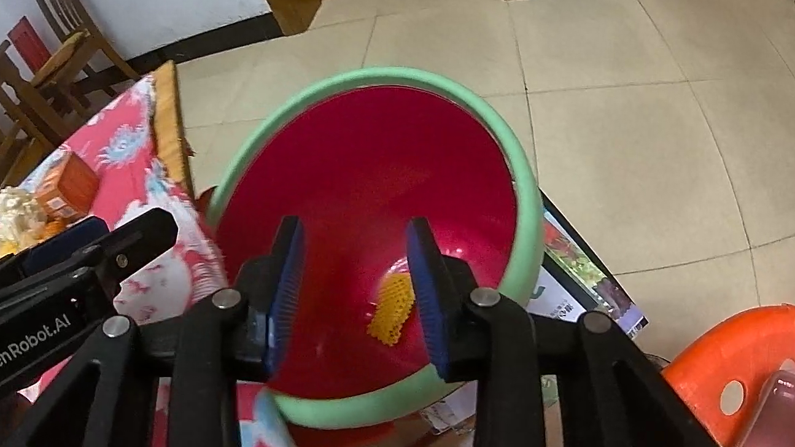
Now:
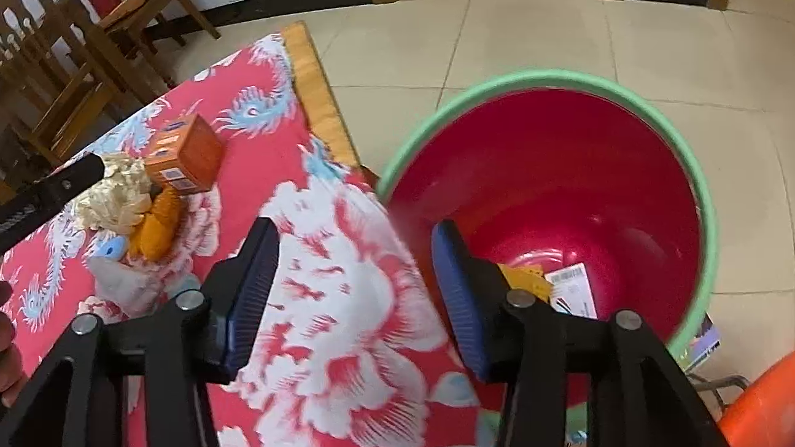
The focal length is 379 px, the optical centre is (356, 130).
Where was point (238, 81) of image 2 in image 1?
[116, 121]
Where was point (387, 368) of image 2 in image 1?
hidden
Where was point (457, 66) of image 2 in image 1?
hidden
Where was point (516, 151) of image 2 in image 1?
[353, 154]
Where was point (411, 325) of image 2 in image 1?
hidden
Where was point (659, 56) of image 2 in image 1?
[568, 45]
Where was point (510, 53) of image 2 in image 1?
[415, 66]
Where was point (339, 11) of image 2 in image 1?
[253, 47]
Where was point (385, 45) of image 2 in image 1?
[295, 74]
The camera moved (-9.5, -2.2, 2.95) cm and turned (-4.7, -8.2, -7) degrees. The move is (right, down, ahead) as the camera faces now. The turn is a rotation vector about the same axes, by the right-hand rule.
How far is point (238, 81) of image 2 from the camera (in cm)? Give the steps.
Same point in image 1: (116, 121)
Lens distortion: too large to triangulate
Estimated depth ≈ 38.5 cm
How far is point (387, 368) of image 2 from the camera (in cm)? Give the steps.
Same point in image 1: hidden, so can't triangulate
Estimated depth ≈ 15.8 cm
